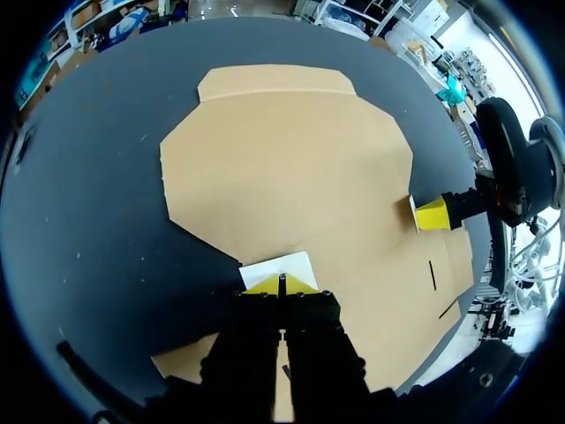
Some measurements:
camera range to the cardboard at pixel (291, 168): 139 millimeters
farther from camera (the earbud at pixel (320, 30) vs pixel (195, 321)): Can't see any earbud
